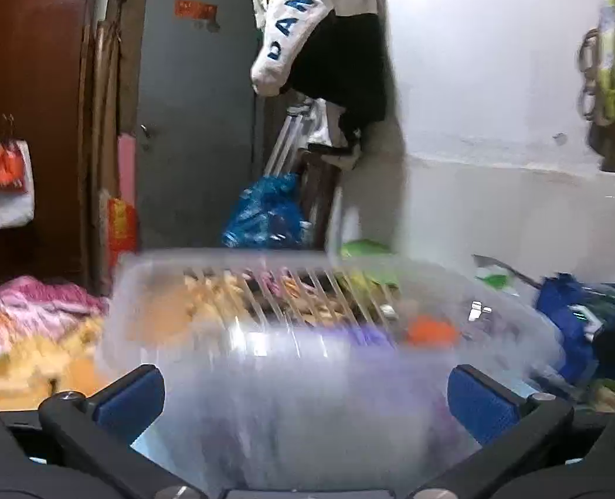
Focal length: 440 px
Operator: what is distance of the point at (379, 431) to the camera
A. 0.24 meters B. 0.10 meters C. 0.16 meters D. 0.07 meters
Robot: A
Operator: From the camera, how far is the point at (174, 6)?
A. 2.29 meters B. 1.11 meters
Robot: A
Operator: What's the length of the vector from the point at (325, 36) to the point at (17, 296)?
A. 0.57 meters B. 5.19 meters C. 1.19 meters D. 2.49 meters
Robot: C
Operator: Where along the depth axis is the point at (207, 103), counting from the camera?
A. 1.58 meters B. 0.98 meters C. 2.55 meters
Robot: C
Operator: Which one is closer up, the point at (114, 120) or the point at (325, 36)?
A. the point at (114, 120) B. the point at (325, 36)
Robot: B
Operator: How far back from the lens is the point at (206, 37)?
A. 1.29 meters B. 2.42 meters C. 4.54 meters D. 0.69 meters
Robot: B
